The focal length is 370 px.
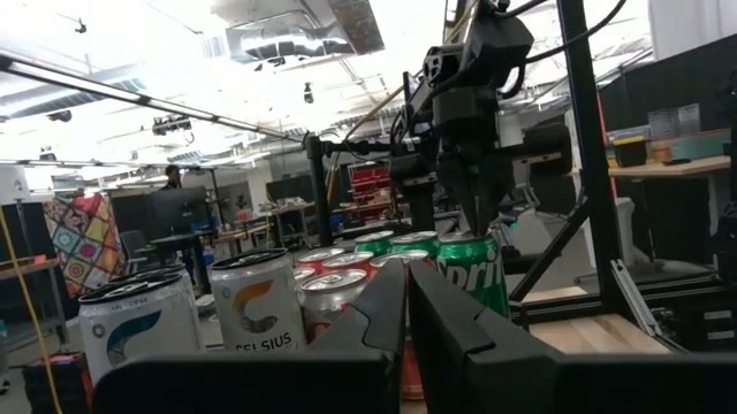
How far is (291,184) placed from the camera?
552.7 centimetres

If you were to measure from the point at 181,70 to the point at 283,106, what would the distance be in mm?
1472

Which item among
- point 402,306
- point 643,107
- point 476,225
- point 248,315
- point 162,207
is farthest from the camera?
point 162,207

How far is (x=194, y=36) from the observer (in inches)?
149.26

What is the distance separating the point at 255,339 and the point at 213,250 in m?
4.896

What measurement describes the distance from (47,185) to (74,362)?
361.1 cm

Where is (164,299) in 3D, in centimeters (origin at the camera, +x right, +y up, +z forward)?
(-11.7, -5.0, 20.9)

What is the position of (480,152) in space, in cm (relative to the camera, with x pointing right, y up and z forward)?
(11.1, 5.9, 37.9)

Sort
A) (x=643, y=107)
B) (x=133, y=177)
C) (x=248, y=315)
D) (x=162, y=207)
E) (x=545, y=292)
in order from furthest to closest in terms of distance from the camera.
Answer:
1. (x=133, y=177)
2. (x=162, y=207)
3. (x=643, y=107)
4. (x=545, y=292)
5. (x=248, y=315)

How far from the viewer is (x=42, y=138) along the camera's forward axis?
4587 millimetres

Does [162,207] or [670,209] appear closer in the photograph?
[670,209]

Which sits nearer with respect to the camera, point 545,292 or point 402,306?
point 402,306

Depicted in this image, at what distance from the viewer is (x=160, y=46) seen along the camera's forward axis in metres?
3.725

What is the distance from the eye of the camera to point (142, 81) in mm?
3947

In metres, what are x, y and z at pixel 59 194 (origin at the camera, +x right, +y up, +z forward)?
(-4.116, 0.206, 4.860)

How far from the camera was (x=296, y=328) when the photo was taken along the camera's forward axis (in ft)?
0.845

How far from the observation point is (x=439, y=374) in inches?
2.90

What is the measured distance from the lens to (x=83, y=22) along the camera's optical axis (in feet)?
10.710

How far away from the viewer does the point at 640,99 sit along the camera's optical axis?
3018mm

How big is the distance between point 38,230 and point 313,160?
4.879 metres

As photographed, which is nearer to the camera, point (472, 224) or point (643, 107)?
point (472, 224)

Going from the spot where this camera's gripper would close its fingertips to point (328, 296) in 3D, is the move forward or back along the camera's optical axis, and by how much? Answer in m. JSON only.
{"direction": "forward", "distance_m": 0.163}

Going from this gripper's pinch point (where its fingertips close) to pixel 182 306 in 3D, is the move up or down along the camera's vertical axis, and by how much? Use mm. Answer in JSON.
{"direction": "down", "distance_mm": 38}

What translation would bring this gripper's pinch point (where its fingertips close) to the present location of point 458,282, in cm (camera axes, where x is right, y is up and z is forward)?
(7.4, -5.0, 24.9)

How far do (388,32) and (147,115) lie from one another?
333.0 cm

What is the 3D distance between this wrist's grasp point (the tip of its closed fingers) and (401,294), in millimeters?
30

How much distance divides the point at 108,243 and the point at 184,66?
2780 mm
